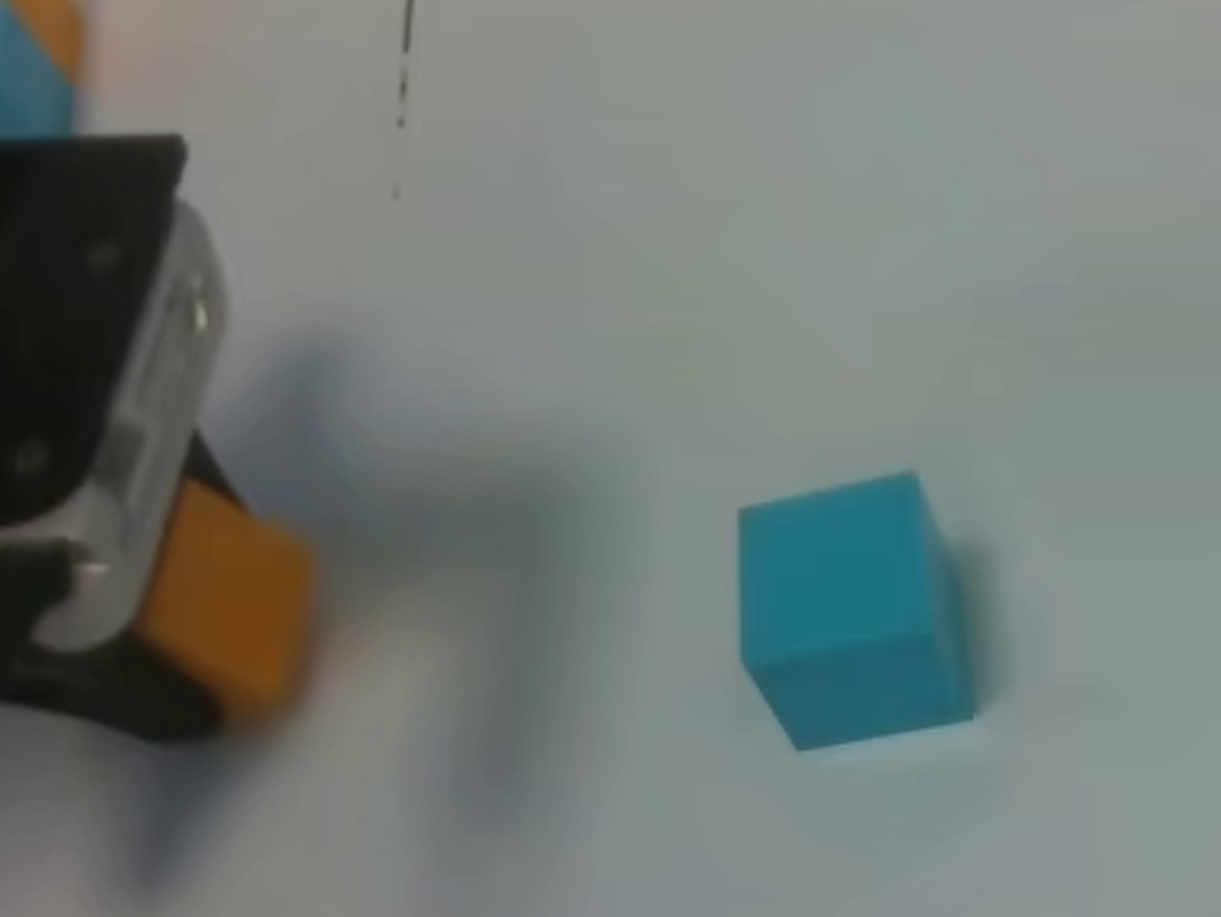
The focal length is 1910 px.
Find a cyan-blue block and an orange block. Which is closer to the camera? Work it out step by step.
Cyan-blue block: at (855, 645), depth ≈ 36.3 cm
Orange block: at (227, 610), depth ≈ 41.0 cm
Comparison: 36.3 < 41.0
Answer: cyan-blue block
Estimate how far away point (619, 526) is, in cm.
44.7
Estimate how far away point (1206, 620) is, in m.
0.396
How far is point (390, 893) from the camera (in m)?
0.403
